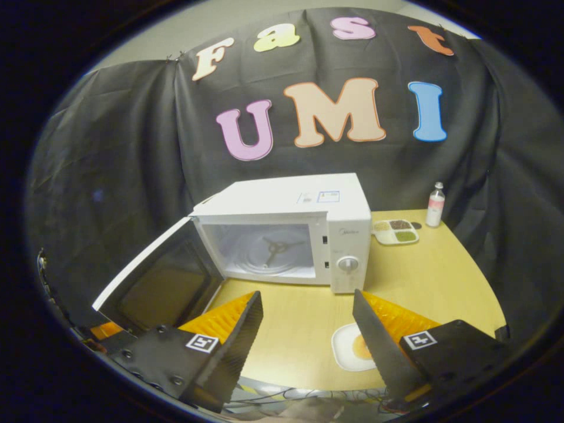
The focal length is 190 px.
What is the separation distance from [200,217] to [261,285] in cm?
27.6

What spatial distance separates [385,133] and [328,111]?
0.768 feet

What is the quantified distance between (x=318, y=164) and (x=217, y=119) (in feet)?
1.754

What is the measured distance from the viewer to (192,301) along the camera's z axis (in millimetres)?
396

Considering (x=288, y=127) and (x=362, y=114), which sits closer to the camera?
(x=362, y=114)

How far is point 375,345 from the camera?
7.3 centimetres

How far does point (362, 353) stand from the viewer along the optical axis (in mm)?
237

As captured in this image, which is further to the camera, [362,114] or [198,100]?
[198,100]

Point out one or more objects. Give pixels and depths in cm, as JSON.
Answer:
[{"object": "counter", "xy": [436, 282], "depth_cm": 33.2}, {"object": "small white plate", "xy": [345, 352], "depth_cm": 25.4}, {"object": "microwave oven", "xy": [289, 232], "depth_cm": 65.4}, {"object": "turntable", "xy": [277, 253], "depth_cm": 55.9}]

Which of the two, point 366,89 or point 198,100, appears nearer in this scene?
point 366,89

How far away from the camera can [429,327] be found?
60 millimetres

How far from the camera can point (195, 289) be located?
16.60 inches

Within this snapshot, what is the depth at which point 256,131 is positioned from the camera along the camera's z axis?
72.9 centimetres

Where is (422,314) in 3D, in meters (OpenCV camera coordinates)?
(0.307, 0.268, 0.270)

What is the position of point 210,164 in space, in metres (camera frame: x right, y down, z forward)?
(-0.366, -0.268, 0.871)

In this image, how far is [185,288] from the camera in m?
0.385

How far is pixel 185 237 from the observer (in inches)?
16.30

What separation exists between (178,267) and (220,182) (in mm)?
618
